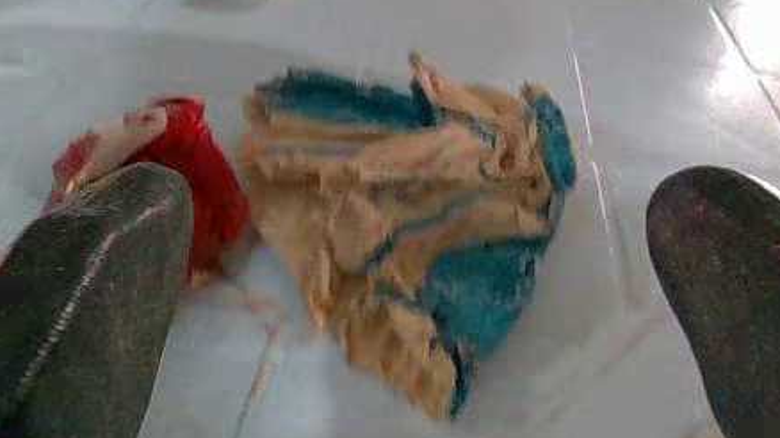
the wrapper near column 401, row 198 physical width (cm): 10
